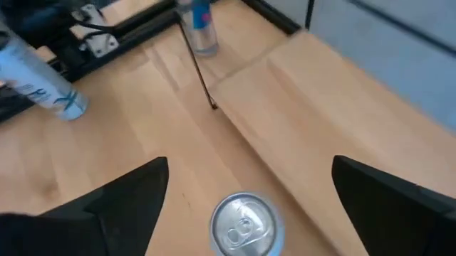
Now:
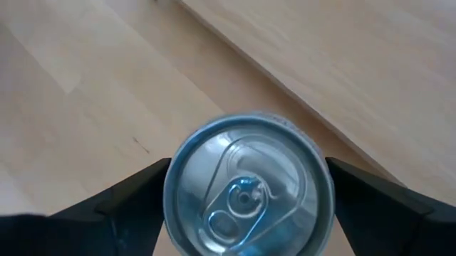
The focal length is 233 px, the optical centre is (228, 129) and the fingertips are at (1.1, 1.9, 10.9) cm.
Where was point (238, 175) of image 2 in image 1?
[243, 217]
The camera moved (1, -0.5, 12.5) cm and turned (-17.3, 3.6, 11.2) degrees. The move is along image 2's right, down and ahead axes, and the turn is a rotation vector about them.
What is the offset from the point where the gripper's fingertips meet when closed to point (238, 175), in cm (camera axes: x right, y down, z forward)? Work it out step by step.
Match in image 1: (243, 217)
Lens distortion: small
Corrected for the turn = (243, 217) rotated by (17.3, -3.6, -11.2) degrees = (237, 140)
Shift in y = 140 - 175 = -35 px
Pixels from centre = 140 - 129 = 11 px
Depth = (focal length * move down - pixels from centre * move ahead) / shift = (233 * (-0.5) - 11 * 12.5) / (-35) = (-116.5 - 137.5) / (-35) = -254 / (-35) = 7.3 cm
Right of the camera = (x - centre x) * depth / focal length = (238 - 228) * 7.3 / 233 = 0.3 cm
Down from the camera = (y - centre y) * depth / focal length = (175 - 129) * 7.3 / 233 = 1.4 cm
From the fingertips = (right, down, depth) - fingertips = (0.3, 1.4, 7.3) - (1.1, 1.9, 10.9) = (-0.8, -0.5, -3.6) cm
Between the fingers? maybe
